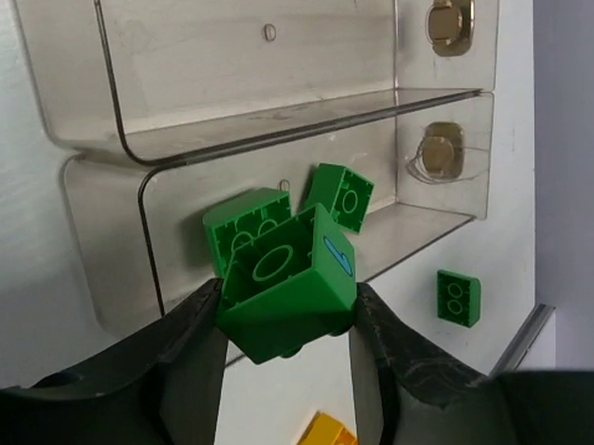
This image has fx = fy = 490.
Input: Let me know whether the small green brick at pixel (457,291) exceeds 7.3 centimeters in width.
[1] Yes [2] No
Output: 2
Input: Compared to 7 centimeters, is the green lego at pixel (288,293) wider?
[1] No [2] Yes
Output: 1
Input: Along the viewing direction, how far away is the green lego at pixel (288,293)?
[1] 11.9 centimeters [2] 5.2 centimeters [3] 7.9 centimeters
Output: 1
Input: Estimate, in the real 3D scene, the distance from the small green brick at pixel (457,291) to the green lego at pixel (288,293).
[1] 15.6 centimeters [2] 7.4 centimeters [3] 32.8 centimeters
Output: 3
